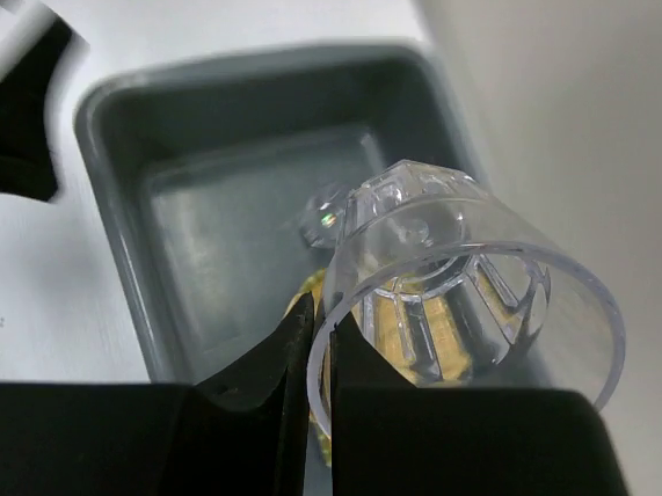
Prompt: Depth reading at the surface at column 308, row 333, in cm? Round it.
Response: 11

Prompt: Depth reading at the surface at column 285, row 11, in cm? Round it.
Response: 63

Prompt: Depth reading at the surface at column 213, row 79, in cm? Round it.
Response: 43

